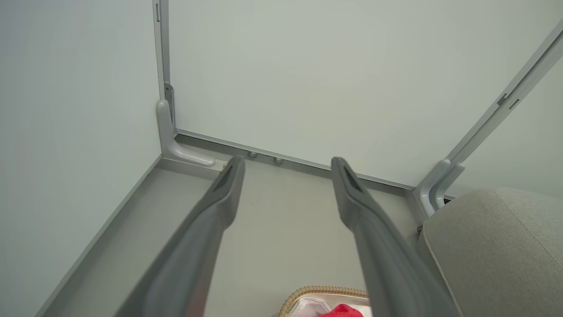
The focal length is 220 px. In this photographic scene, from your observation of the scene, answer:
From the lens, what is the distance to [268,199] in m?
0.668

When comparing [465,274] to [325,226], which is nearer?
[465,274]

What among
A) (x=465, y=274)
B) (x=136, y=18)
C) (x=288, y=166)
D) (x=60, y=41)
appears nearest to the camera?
(x=60, y=41)

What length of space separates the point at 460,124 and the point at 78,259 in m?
0.982

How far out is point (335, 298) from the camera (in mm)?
383

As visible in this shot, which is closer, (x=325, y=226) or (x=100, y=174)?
(x=100, y=174)

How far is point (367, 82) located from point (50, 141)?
2.080 ft

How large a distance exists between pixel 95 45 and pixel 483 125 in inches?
37.61

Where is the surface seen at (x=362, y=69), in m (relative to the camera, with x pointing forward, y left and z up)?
(0.553, -0.209, 0.214)

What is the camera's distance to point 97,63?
29.6 centimetres

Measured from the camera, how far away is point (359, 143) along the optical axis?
694 millimetres

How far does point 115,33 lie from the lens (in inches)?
12.26

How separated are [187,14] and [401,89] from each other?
572mm

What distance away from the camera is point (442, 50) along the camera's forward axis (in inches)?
20.30

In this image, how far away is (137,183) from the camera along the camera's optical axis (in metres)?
0.498

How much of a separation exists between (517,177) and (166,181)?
3.973ft

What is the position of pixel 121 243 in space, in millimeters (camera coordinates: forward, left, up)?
(466, 357, -203)

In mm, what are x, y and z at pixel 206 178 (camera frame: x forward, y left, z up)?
(664, 230, -81)

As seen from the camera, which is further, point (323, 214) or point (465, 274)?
point (323, 214)

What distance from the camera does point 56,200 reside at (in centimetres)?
28.7

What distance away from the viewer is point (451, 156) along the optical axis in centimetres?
71.1

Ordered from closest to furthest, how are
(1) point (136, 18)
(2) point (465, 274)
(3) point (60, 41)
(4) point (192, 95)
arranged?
1. (3) point (60, 41)
2. (1) point (136, 18)
3. (2) point (465, 274)
4. (4) point (192, 95)

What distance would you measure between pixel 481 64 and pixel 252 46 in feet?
1.938
